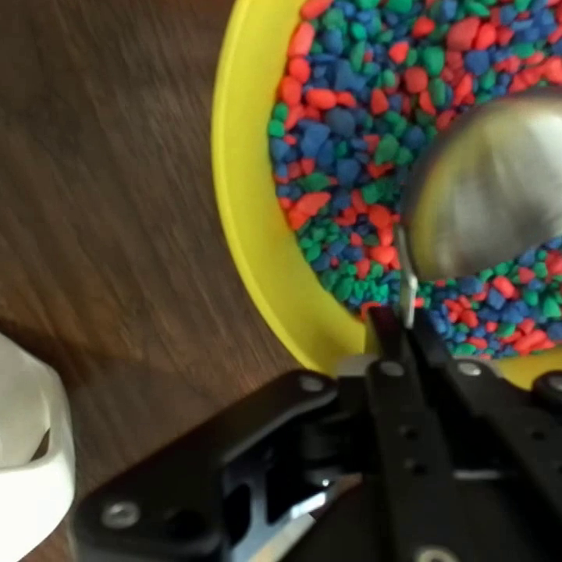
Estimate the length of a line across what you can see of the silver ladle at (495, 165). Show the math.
Physical span ≈ 3.5 cm
Endpoints: (466, 113), (540, 245)
Apparent span = √((540 − 466)² + (245 − 113)²) = 151 px
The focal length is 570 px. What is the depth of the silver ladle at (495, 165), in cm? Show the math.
Depth = focal length × physical span / apparent span = 570 × 3.5 / 151 = 13.2 cm
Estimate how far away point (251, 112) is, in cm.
15.3
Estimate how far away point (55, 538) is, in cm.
7.9
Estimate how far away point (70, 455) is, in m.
0.190
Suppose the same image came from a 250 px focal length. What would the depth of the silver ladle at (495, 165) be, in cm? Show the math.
Depth = focal length × physical span / apparent span = 250 × 3.5 / 151 = 5.8 cm
